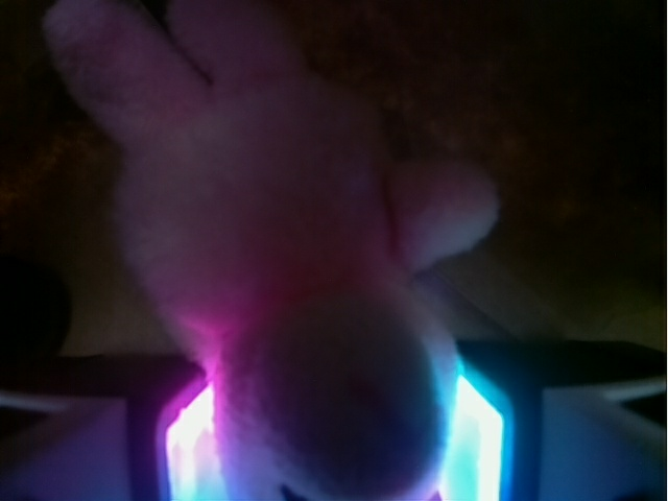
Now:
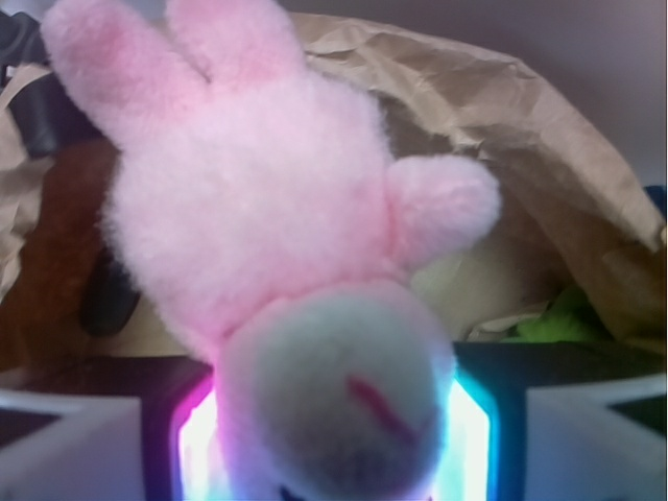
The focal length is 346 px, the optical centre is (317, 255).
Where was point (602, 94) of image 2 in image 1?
out of view
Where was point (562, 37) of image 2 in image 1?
out of view
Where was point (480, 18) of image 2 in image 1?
out of view
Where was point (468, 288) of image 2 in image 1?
out of view
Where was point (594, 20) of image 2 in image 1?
out of view
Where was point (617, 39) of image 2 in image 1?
out of view
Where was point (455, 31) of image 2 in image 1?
out of view
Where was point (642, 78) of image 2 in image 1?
out of view
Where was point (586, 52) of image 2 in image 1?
out of view
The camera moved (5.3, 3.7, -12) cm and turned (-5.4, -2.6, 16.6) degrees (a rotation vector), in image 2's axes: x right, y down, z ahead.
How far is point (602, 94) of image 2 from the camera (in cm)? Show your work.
In image 1: out of view, so can't triangulate
Depth ≈ 17.3 cm
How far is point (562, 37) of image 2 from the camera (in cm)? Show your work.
In image 1: out of view, so can't triangulate
Depth ≈ 17.4 cm
